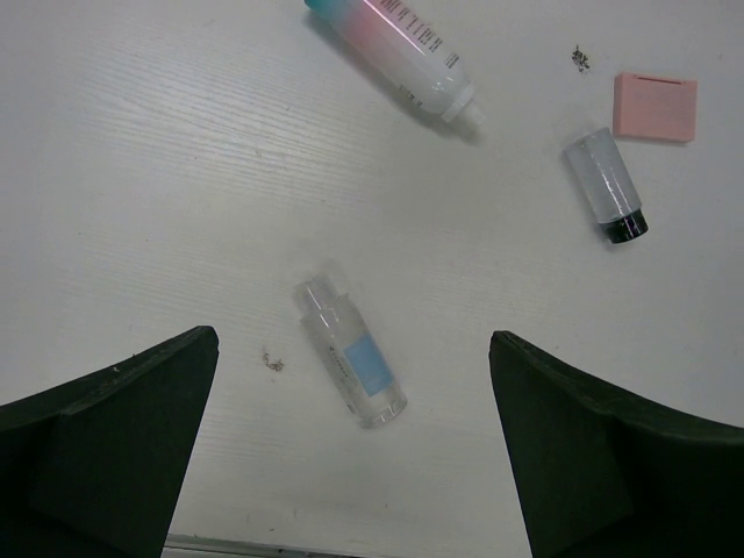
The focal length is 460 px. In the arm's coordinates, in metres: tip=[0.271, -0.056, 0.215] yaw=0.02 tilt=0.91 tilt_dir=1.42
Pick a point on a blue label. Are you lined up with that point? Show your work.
Blue label: pixel (365, 359)
Spot straight below the gripper: (309, 312)
Offset right in the picture ≈ 0.038 m
Offset up in the picture ≈ -0.033 m
Picture right, in the arm's axes = (cos(yaw), sin(yaw)) = (cos(0.02), sin(0.02)) = (1.000, 0.020)
Picture up, in the arm's axes = (-sin(yaw), cos(yaw)) = (-0.020, 1.000)
Move = offset right × picture right + offset up × picture up = 0.038 × (1.000, 0.020) + (-0.033) × (-0.020, 1.000) = (0.039, -0.032) m
Target = tip + move = (0.271, -0.056) + (0.039, -0.032) = (0.310, -0.088) m
Length of the move = √(0.039² + (-0.032)²) = 0.050 m
Lined up (within 0.02 m)? 0.050 ≥ 0.02, so no
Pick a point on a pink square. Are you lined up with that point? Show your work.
Pink square: pixel (655, 107)
Spot straight below the gripper: (309, 312)
Offset right in the picture ≈ 0.299 m
Offset up in the picture ≈ 0.174 m
Picture right, in the arm's axes = (cos(yaw), sin(yaw)) = (cos(0.02), sin(0.02)) = (1.000, 0.020)
Picture up, in the arm's axes = (-sin(yaw), cos(yaw)) = (-0.020, 1.000)
Move = offset right × picture right + offset up × picture up = 0.299 × (1.000, 0.020) + 0.174 × (-0.020, 1.000) = (0.296, 0.180) m
Target = tip + move = (0.271, -0.056) + (0.296, 0.180) = (0.567, 0.124) m
Length of the move = √(0.296² + 0.180²) = 0.346 m
Lined up (within 0.02 m)? 0.346 ≥ 0.02, so no
